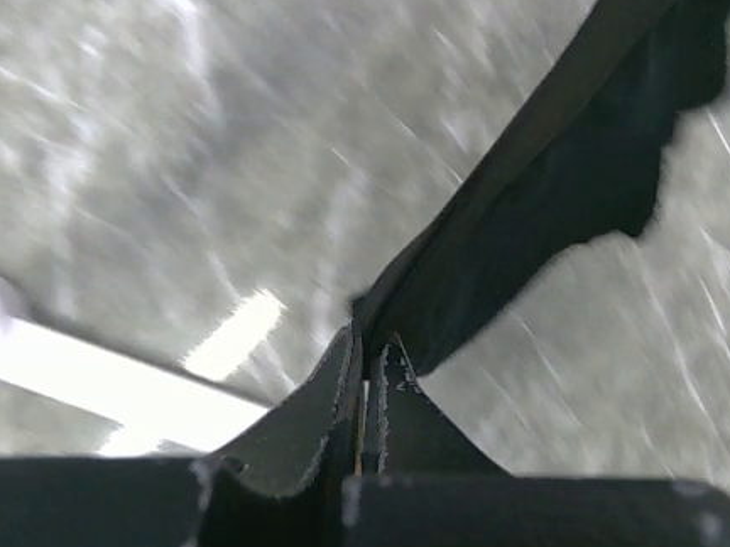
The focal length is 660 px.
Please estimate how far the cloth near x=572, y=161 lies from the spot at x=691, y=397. 14.7 centimetres
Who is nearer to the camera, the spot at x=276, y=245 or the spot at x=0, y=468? the spot at x=0, y=468
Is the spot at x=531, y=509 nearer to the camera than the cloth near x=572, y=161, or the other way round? the spot at x=531, y=509
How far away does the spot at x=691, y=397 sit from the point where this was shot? 35.6 centimetres
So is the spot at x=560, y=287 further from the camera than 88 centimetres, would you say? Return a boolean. false
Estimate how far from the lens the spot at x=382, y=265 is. 35.5 centimetres
